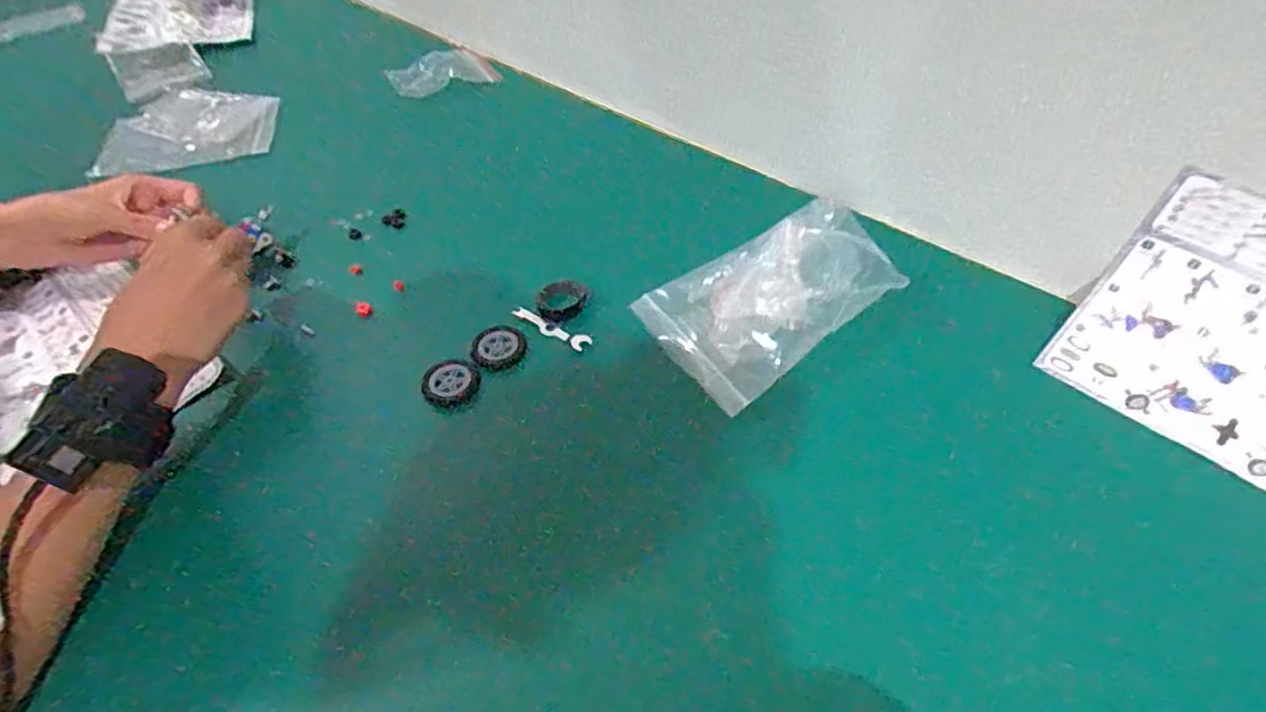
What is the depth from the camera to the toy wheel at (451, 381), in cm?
44.1
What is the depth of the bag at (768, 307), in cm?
45.1
